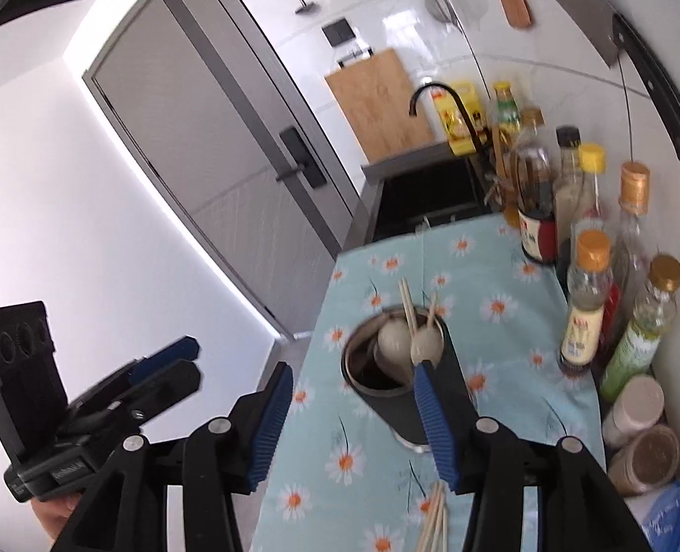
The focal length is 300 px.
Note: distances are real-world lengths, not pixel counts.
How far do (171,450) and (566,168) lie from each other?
42.9 cm

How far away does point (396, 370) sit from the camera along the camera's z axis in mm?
313

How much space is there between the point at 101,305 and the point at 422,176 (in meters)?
1.424

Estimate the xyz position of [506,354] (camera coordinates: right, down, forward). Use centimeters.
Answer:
(22.9, 10.6, 36.1)

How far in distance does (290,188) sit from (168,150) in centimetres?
64.8

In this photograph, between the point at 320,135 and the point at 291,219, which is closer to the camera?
the point at 320,135

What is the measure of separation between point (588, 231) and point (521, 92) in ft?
1.512

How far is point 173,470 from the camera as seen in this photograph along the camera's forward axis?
61 mm

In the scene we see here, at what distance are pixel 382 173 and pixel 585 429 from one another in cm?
98.9

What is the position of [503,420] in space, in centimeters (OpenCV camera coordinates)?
(19.9, 17.4, 29.8)

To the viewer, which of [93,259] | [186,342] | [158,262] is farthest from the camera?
[158,262]

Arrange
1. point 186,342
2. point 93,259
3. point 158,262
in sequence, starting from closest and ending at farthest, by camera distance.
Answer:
point 186,342 → point 93,259 → point 158,262

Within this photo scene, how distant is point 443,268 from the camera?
0.552 meters

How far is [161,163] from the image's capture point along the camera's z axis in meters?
1.228

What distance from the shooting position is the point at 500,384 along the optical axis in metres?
0.336

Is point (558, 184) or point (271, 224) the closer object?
point (558, 184)

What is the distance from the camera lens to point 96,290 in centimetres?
102.1

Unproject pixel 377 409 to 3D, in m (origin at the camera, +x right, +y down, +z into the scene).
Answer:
(0.035, 0.127, 0.268)

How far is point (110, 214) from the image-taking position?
44.25 inches

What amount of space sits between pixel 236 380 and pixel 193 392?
168.1 cm

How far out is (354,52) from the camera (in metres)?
0.793

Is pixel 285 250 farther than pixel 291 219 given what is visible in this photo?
Yes

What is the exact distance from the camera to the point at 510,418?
11.61 inches
